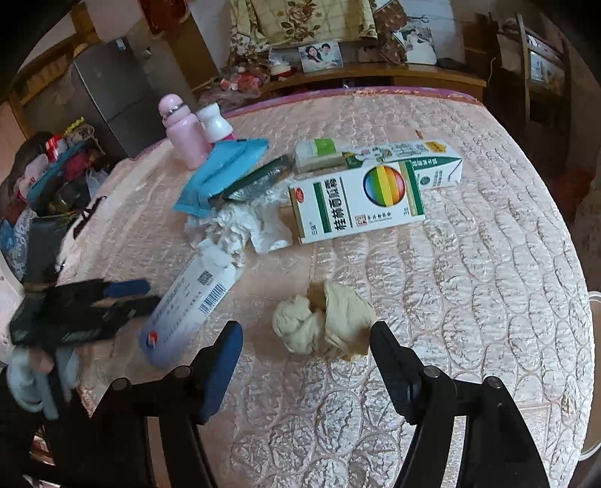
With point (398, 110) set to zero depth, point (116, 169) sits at 39.0 cm.
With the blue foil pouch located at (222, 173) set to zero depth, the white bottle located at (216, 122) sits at 8.2 cm.
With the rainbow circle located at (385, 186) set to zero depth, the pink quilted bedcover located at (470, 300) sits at -2.8 cm.
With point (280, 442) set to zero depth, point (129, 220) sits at 25.5 cm.
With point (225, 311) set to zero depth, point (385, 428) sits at -8.0 cm.
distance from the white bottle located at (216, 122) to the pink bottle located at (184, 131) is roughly 7.4 cm
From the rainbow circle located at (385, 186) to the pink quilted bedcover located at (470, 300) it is 10.8 cm.
